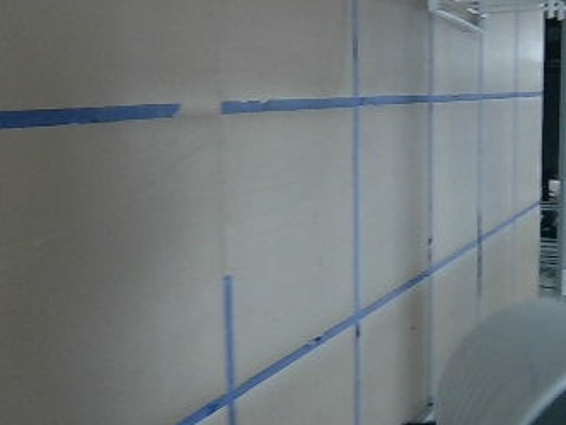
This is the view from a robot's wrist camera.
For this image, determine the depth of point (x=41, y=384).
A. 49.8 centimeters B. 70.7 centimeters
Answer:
A
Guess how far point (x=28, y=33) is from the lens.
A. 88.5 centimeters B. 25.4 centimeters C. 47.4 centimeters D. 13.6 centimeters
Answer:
C
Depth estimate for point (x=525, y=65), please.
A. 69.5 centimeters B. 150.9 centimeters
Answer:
B
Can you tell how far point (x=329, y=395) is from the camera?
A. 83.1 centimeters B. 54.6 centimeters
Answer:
A
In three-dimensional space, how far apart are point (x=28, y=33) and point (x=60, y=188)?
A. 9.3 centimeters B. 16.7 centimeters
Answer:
A
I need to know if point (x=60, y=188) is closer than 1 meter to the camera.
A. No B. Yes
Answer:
B
